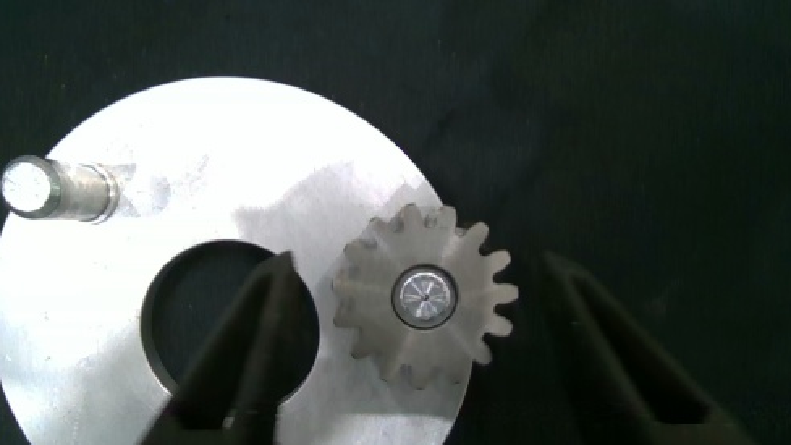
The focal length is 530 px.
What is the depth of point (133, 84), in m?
0.147
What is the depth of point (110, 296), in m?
0.149
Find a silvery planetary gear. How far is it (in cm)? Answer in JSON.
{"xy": [416, 288], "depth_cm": 11.3}
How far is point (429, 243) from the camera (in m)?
0.112
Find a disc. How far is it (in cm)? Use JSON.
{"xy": [243, 162], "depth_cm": 14.3}
